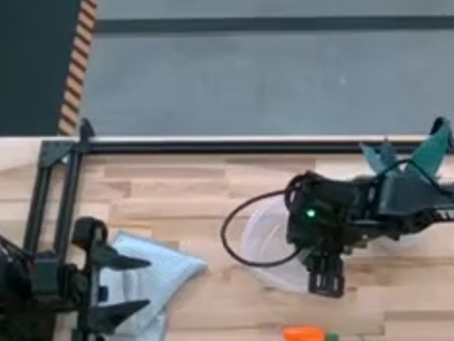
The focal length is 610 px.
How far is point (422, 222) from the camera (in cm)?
78.5
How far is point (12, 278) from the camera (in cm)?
77.8
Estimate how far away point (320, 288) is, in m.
0.92
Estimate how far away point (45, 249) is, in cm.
77.0
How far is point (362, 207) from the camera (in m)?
0.82
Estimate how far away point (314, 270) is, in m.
0.92
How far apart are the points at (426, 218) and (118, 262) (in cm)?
40.3
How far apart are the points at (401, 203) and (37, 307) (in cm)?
49.6
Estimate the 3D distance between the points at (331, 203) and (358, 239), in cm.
7.9
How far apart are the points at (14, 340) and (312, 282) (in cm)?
45.7
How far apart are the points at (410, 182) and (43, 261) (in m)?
0.47
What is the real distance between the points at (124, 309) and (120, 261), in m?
0.07
